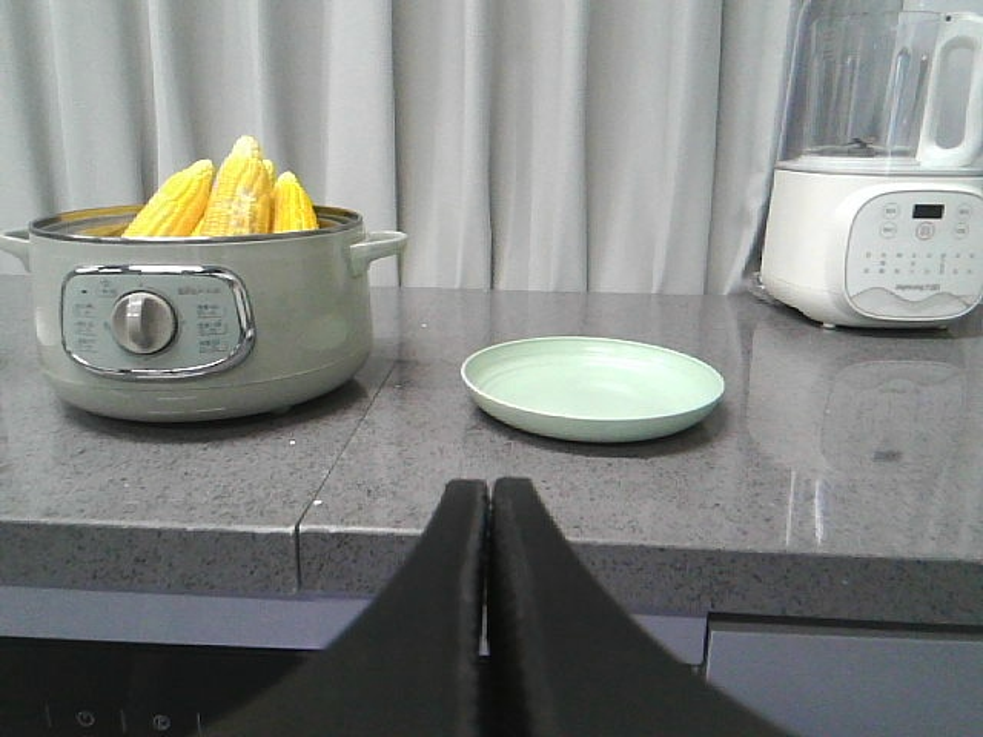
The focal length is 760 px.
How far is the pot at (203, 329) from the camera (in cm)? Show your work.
Physical size ≈ 12.2 cm
Edges: (203, 238), (203, 419)
Size in pixels = 419 - 238 = 181 px
Distance from the camera = focal length · physical size / size in pixels = 760 · 12.2 / 181 = 51.2 cm
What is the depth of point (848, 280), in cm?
78.4
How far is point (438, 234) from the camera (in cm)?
101.9
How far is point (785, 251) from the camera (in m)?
0.866
